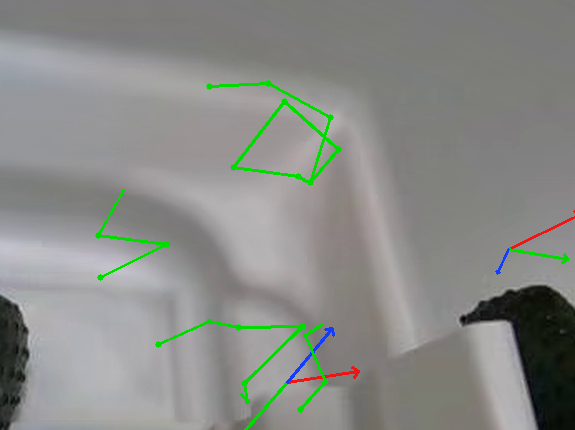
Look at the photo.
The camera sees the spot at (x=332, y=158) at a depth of 13 cm.
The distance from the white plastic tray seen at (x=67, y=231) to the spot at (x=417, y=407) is 7 cm.
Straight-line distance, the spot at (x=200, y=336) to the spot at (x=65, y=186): 4 cm.
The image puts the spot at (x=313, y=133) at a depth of 13 cm.
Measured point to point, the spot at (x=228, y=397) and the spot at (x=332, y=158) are 5 cm apart.
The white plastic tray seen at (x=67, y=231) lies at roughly 11 cm from the camera.
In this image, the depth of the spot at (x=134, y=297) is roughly 11 cm.
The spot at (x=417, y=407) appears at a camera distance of 8 cm.
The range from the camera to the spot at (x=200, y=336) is 11 cm.
